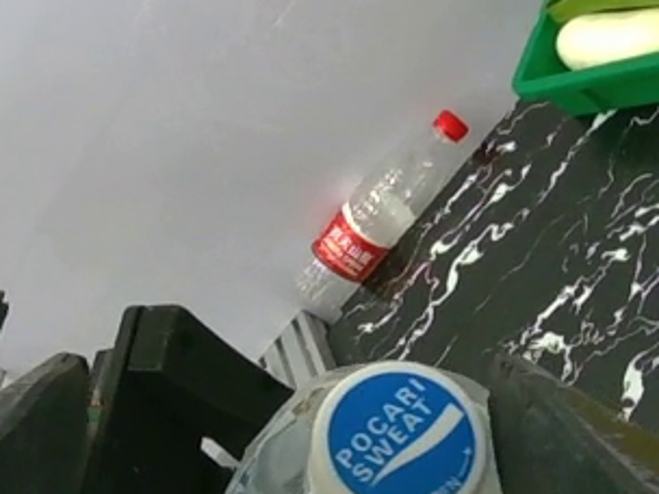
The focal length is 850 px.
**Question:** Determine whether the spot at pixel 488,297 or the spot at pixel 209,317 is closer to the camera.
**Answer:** The spot at pixel 488,297.

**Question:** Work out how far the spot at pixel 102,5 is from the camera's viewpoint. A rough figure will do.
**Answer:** 0.71 metres.

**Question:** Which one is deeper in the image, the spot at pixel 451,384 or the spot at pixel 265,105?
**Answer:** The spot at pixel 265,105.

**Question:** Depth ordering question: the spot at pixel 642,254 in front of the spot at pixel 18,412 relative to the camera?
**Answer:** No.

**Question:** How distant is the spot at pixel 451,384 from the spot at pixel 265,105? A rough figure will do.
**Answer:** 0.67 metres.

